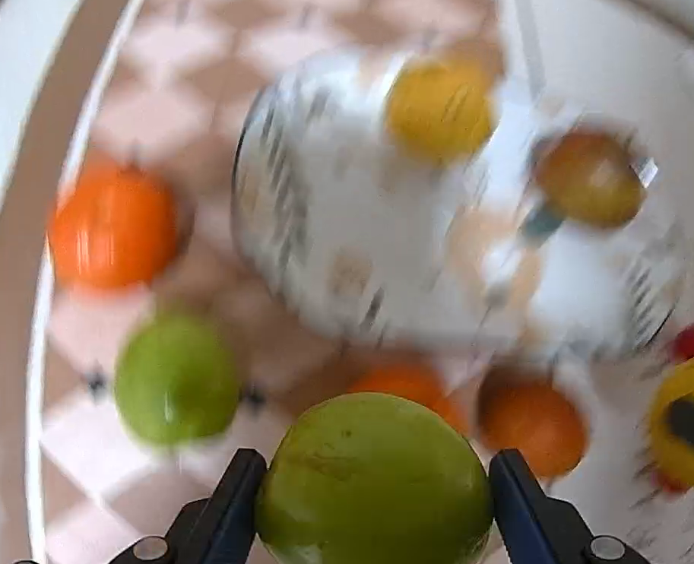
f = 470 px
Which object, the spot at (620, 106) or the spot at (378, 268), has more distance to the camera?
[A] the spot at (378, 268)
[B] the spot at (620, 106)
B
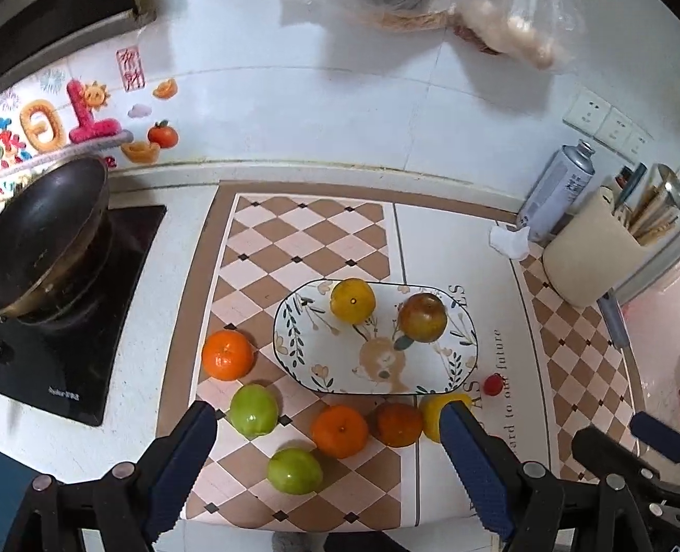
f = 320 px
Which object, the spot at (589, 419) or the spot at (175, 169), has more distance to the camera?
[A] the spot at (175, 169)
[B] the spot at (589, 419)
A
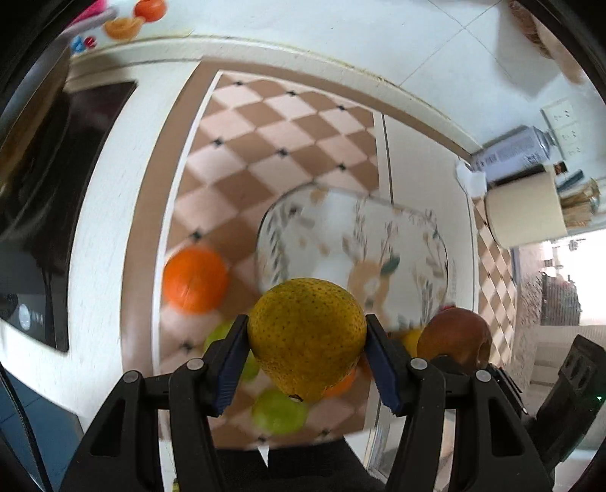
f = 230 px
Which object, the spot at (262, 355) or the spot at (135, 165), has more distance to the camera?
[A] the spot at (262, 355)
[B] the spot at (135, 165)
B
